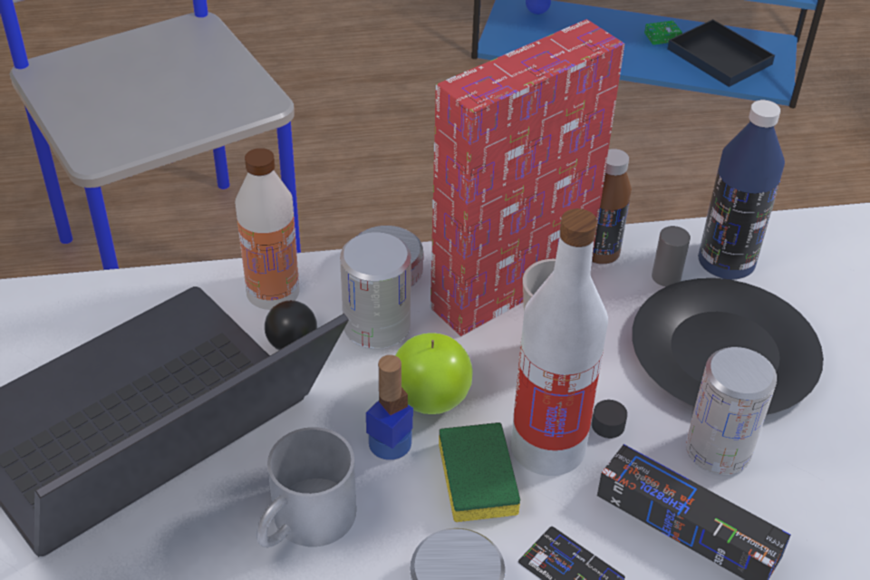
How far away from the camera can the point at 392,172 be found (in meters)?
2.90

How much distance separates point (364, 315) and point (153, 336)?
9.12 inches

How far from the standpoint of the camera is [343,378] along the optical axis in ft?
4.21

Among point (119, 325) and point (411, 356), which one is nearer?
point (411, 356)

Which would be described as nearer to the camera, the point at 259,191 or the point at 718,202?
the point at 259,191

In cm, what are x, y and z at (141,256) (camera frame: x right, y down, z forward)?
(-64.5, -7.5, 267.0)

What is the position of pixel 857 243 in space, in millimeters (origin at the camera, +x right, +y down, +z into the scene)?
(506, -56, 1454)

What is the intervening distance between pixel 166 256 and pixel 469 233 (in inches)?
61.97

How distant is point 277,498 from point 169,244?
169.8cm

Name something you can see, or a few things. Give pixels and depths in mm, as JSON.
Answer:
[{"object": "bottle", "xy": [613, 208], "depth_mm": 1359}, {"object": "mug", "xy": [310, 473], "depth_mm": 1179}]

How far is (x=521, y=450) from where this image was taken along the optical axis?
119.3cm

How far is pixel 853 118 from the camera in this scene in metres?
3.09

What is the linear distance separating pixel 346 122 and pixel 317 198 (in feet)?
0.97

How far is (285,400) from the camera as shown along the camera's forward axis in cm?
121.0

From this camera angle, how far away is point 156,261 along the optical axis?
265.8 cm

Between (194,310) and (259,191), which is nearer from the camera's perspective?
(259,191)

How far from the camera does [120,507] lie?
45.20 inches

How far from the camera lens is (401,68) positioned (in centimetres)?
320.9
